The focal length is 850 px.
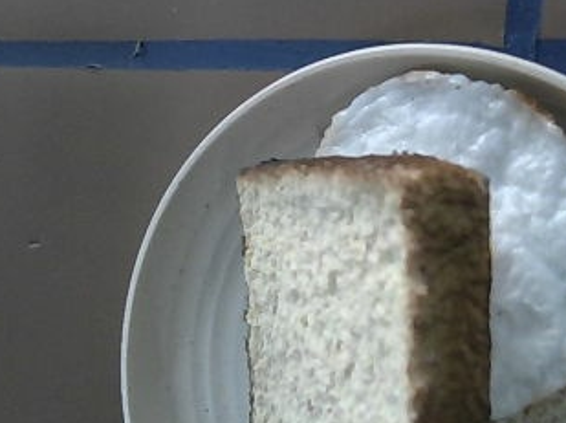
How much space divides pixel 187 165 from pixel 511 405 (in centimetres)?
11.8

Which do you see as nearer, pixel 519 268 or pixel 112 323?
pixel 519 268

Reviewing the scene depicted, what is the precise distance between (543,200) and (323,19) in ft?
0.32

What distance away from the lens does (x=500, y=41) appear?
9.01 inches

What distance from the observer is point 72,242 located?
32.8 centimetres

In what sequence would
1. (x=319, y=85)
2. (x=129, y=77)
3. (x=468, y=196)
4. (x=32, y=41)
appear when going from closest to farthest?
(x=468, y=196) < (x=319, y=85) < (x=129, y=77) < (x=32, y=41)

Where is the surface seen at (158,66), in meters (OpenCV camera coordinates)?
(-0.043, -0.050, 0.299)

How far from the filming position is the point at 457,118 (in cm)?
20.8

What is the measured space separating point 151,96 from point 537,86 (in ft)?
0.48

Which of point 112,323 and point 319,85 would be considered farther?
point 112,323

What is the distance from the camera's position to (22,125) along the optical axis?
33.9cm

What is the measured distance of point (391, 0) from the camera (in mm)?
247

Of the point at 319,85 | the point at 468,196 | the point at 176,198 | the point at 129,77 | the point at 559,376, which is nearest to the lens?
the point at 468,196

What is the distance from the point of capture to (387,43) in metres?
0.25

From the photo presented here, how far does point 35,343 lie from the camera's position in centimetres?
34.3

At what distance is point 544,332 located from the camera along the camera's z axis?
198mm

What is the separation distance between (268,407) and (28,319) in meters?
0.18

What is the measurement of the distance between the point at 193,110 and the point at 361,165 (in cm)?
14.0

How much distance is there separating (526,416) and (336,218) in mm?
84

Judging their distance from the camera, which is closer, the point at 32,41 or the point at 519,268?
the point at 519,268

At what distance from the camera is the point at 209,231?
27.0 cm

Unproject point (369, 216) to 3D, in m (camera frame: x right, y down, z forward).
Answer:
(0.016, 0.001, 0.157)

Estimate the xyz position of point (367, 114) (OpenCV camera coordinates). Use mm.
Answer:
(22, -26, 225)
